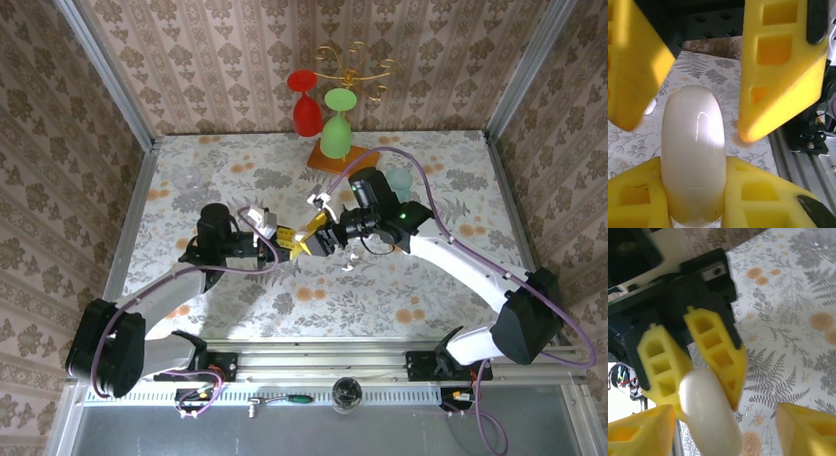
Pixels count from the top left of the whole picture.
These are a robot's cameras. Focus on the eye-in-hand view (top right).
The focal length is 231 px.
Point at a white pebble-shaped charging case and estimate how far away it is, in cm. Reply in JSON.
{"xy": [694, 121], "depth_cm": 6.7}
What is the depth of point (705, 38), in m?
0.15
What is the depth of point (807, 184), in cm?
35.7
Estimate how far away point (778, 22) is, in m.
0.08
